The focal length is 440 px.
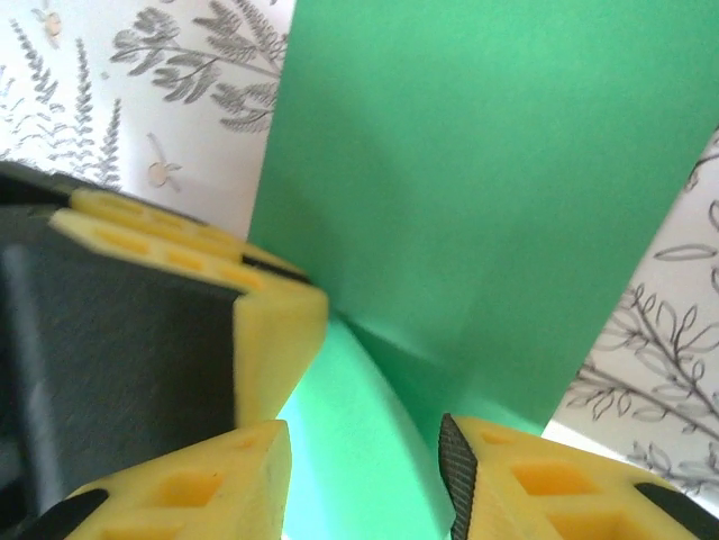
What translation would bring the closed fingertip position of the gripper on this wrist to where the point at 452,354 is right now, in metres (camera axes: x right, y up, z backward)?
(0.021, 0.014, -0.017)

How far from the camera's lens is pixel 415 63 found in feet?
0.329

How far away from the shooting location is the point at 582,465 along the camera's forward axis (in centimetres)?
6.8

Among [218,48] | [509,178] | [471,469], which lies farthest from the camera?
[218,48]

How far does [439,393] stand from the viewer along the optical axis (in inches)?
4.48

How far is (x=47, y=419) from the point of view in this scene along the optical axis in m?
0.070

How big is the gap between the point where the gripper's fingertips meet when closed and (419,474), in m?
0.018

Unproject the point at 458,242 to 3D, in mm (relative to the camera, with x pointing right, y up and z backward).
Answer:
(23, 6, -104)

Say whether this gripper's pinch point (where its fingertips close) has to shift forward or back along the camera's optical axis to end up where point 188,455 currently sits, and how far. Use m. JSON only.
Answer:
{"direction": "back", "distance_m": 0.020}

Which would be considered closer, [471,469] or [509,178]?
[471,469]

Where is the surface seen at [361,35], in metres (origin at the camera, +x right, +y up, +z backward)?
(0.000, 0.056, -0.105)

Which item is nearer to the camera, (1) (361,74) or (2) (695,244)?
(2) (695,244)

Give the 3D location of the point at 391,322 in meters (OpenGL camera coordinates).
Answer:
(0.008, -0.014, -0.117)

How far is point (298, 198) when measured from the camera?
0.404 ft

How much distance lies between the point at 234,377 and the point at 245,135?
75 mm

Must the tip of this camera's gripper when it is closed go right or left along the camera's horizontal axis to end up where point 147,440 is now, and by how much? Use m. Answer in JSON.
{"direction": "left", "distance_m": 0.040}

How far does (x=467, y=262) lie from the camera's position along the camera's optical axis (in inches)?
4.07

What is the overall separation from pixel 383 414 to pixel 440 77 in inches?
3.18

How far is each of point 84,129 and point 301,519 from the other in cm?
15.8

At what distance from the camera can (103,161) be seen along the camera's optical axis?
0.162 meters

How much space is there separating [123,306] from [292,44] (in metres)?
0.081

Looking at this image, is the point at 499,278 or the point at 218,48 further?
the point at 218,48

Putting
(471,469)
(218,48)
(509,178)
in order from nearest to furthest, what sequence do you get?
(471,469), (509,178), (218,48)

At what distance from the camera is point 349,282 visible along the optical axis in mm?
120

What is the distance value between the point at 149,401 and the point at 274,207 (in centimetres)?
6.7

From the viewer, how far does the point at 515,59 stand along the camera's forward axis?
0.296 ft
